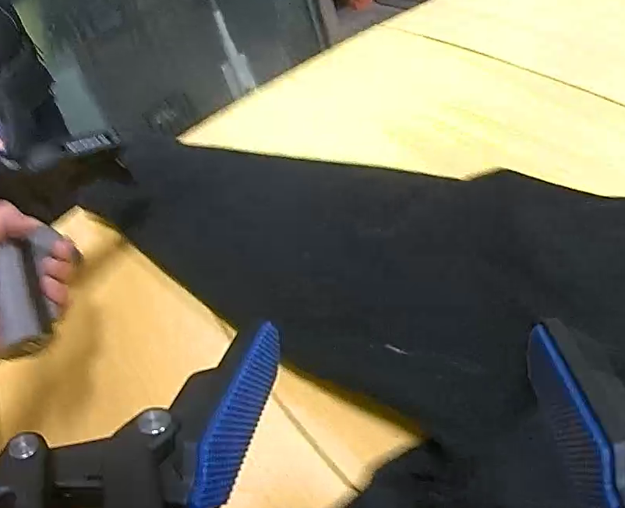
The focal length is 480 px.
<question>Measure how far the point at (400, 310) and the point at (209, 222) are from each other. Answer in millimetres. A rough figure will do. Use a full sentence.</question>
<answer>The straight-line distance between the point at (400, 310) and the point at (209, 222) is 185 mm.</answer>
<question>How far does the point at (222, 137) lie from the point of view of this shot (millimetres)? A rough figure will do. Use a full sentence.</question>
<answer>The point at (222, 137) is at a depth of 483 mm.</answer>
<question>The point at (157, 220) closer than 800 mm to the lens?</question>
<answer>yes</answer>
